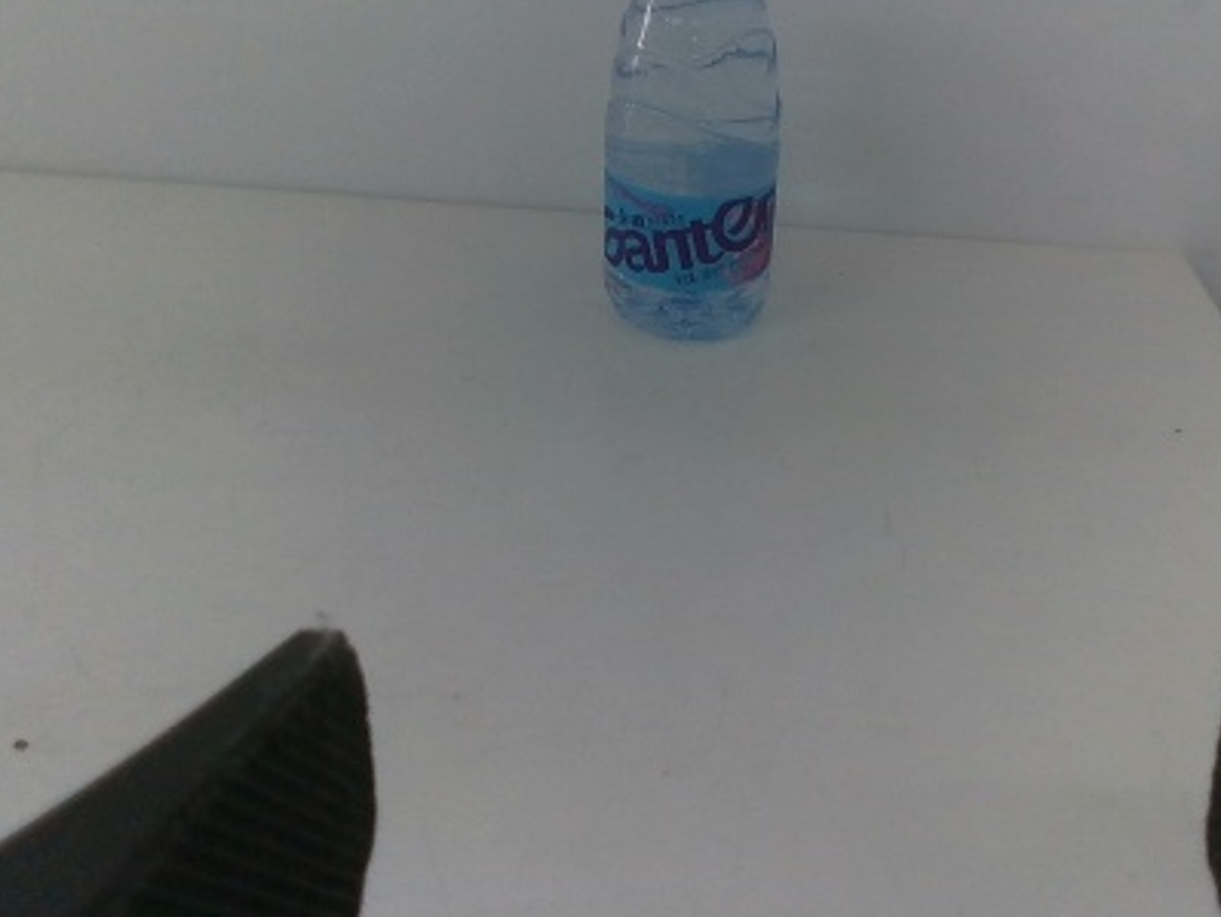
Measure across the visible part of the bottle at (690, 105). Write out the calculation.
Real size: about 6.2 cm
Edge pixels: (608, 105), (777, 105)
Size in pixels = 777 - 608 = 169 px
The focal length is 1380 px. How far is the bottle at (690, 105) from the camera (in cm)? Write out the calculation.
Depth = focal length * real size / size in pixels = 1380 * 6.2 / 169 = 50.6 cm
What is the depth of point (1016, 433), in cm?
49.6
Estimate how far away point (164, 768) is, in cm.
9.2
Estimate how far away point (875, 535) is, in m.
0.435
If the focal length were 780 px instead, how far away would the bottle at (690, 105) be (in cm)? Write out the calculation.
Depth = focal length * real size / size in pixels = 780 * 6.2 / 169 = 28.6 cm
